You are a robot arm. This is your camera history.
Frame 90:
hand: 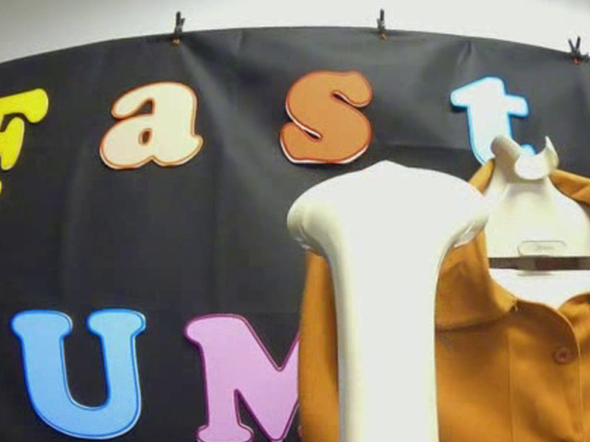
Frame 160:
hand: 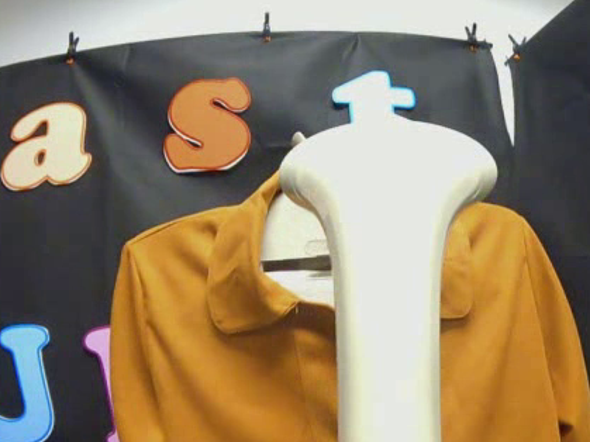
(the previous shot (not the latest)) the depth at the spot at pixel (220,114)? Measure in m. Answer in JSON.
{"estimate_m": 0.993}
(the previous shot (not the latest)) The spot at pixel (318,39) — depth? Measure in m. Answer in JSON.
{"estimate_m": 1.057}
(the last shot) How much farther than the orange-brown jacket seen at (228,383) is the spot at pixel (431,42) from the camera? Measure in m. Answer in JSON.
{"estimate_m": 0.812}
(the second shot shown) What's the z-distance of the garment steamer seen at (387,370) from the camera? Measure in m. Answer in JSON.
{"estimate_m": 0.115}
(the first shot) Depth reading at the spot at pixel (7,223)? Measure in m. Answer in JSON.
{"estimate_m": 0.887}
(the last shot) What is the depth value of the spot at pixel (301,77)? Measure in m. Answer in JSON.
{"estimate_m": 1.081}
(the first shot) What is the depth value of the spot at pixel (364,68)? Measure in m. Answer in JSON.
{"estimate_m": 1.039}
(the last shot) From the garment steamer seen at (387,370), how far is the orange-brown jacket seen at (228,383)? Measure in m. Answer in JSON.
{"estimate_m": 0.283}
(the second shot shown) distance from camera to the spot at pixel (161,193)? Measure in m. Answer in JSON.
{"estimate_m": 0.968}
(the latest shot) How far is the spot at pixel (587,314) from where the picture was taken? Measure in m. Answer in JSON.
{"estimate_m": 0.761}
